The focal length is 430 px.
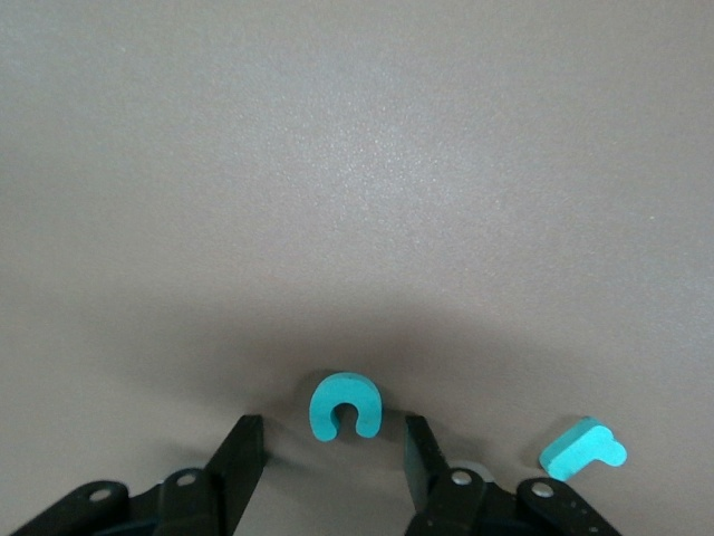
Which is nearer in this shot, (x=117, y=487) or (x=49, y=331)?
(x=117, y=487)

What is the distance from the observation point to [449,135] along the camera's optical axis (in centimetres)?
14.8

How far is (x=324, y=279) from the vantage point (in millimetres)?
151

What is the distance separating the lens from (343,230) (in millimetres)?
150

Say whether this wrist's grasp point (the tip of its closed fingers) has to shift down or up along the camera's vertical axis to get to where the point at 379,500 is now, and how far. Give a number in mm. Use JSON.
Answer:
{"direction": "down", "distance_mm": 19}

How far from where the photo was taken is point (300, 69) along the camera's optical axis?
0.15 m

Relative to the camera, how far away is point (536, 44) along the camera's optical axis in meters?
0.15

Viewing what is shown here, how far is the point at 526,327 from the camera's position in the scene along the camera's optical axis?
151 mm

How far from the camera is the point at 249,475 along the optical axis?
0.466 ft

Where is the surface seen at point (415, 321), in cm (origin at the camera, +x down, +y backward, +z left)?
(1.7, -15.1, -1.9)

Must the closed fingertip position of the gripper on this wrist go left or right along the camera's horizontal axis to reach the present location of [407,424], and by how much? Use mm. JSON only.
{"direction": "right", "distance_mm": 27}

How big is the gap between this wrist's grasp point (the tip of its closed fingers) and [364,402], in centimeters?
2.8

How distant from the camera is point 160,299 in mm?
152

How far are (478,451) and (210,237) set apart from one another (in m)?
0.12

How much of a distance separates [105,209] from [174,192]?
2.5 centimetres

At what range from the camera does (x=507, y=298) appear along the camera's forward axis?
0.15 metres

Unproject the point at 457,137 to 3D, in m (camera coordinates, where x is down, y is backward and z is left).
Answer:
(-0.046, -0.148, -0.033)

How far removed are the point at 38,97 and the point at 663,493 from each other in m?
0.26

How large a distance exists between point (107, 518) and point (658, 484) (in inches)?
6.85

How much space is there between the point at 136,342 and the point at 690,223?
198mm

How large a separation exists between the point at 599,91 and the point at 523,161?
0.04m

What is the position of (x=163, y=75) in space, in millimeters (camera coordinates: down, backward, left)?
(-68, -149, 68)

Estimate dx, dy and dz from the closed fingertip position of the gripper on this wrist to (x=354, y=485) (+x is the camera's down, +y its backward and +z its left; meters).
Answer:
(0.014, 0.010, -0.008)

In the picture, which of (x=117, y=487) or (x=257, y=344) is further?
(x=257, y=344)
